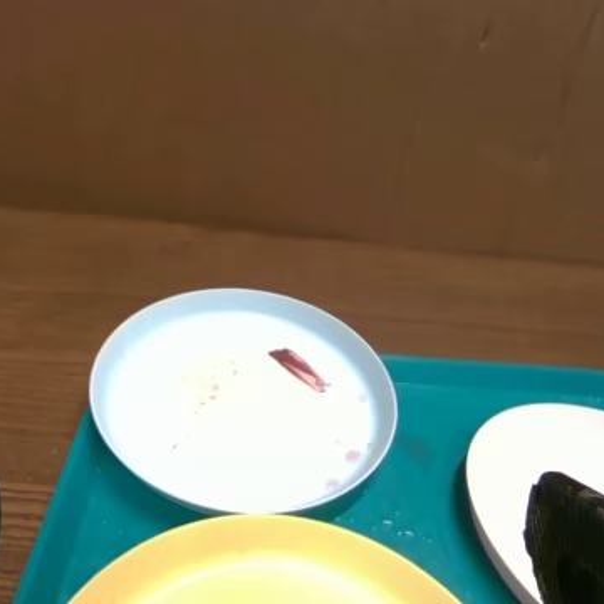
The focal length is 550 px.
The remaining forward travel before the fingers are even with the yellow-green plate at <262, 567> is 10.1 centimetres.
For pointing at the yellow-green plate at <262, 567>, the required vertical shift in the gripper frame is down.
